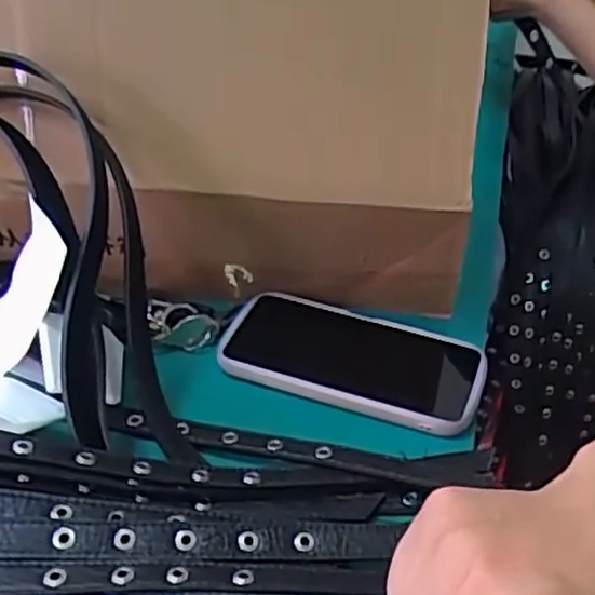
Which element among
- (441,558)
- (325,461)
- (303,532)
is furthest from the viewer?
(325,461)

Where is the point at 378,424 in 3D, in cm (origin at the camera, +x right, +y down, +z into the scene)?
(5.2, 8.1, 47.3)

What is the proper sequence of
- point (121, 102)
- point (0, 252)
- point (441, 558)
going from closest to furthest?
point (441, 558), point (121, 102), point (0, 252)

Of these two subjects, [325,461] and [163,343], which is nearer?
[325,461]

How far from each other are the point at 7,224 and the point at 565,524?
0.443 metres

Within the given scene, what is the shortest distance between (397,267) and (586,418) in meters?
0.490

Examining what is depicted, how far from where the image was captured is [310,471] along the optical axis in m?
0.424

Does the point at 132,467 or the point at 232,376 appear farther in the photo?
the point at 232,376

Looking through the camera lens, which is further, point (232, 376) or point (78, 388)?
point (232, 376)

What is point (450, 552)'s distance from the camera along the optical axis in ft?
0.707

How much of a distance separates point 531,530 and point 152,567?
20.8 cm

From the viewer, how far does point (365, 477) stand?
16.43 inches

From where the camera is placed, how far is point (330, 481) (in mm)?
416

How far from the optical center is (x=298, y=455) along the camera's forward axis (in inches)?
17.15

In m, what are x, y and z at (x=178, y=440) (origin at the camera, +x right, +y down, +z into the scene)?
(-0.070, 0.086, 0.451)

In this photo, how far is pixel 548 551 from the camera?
0.212m

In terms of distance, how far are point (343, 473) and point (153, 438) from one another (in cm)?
11.9

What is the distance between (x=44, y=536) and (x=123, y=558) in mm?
39

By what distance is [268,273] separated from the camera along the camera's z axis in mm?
545

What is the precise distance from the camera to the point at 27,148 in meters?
0.461

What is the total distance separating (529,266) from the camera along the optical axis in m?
0.787

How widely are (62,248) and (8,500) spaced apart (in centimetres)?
13.4

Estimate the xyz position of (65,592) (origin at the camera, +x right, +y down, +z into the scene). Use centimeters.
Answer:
(-10.8, 13.8, 35.1)
